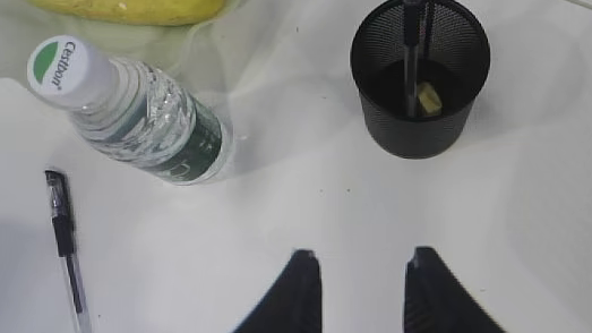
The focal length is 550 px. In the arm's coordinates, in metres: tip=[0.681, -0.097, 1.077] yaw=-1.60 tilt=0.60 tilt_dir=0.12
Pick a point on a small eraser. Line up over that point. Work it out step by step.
Small eraser: at (429, 99)
Spot straight below the gripper: (390, 248)
Gap right in the picture: about 0.030 m
Gap up in the picture: about 0.105 m
Picture right, in the arm's axes = (cos(yaw), sin(yaw)) = (cos(-1.60), sin(-1.60)) = (-0.029, -1.000)
Picture up, in the arm's axes = (-sin(yaw), cos(yaw)) = (1.000, -0.029)
Move = gap right * picture right + gap up * picture up = 0.030 * (-0.029, -1.000) + 0.105 * (1.000, -0.029) = (0.104, -0.033) m
Target = tip + move = (0.681, -0.097) + (0.104, -0.033) = (0.785, -0.130) m
Distance to move = sqrt(0.104^2 + (-0.033)^2) = 0.109 m
Lined up before the move (within 0.02 m)? 0.109 >= 0.02, so no
